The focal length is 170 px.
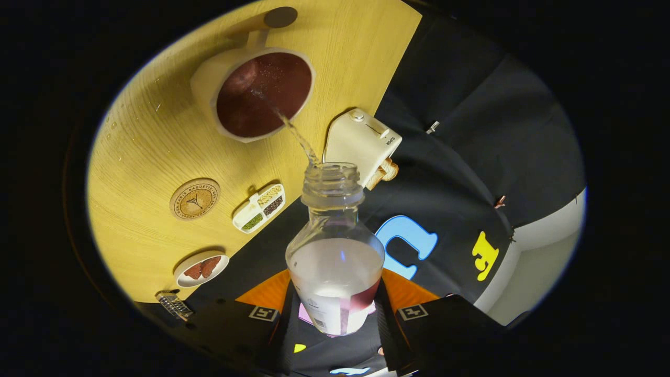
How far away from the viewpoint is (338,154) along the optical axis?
44.7 cm

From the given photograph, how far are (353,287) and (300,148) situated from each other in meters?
0.38

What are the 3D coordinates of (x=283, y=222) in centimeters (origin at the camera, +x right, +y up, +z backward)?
(-21.7, -12.1, -64.1)

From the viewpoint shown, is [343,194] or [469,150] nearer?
[343,194]

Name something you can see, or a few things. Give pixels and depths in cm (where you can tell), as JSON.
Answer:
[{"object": "tilted bottle", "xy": [335, 262], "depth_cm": 8.6}, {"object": "small dish", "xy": [201, 268]}, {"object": "toaster", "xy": [363, 142], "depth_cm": 36.7}, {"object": "round coaster", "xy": [194, 198], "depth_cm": 19.6}]

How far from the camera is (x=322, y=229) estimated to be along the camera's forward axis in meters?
0.10

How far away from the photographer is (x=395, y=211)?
0.73 meters

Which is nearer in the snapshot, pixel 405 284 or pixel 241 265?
pixel 405 284

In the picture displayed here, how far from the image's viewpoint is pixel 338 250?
0.09 meters

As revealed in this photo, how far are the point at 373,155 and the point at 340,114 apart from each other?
0.521 feet

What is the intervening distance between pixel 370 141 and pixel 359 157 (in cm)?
5.7

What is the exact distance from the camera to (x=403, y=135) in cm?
86.9

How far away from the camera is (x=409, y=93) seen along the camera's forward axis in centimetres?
75.9

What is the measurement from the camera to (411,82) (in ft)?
2.27

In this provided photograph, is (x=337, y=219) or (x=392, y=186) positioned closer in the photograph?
(x=337, y=219)

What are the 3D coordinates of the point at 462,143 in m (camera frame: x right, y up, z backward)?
(0.744, 0.359, -0.786)

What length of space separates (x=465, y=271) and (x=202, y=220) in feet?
3.67

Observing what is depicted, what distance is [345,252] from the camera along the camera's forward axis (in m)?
0.09
